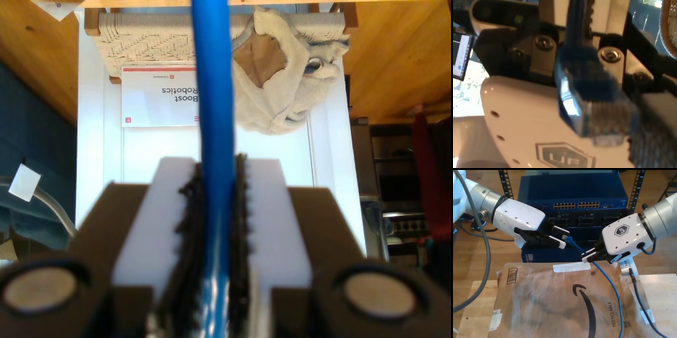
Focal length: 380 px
| sensor-to-spot at pixel (x=465, y=101) distance | 270.6 cm |
| sensor-to-spot at pixel (x=644, y=140) distance | 11.2 cm |
| sensor-to-spot at pixel (x=671, y=162) distance | 9.3 cm |
| sensor-to-spot at pixel (x=652, y=13) distance | 264.9 cm |
| sensor-to-spot at pixel (x=661, y=136) distance | 10.0 cm |
| sensor-to-spot at pixel (x=461, y=44) distance | 209.5 cm |
| sensor-to-spot at pixel (x=631, y=157) distance | 12.7 cm |
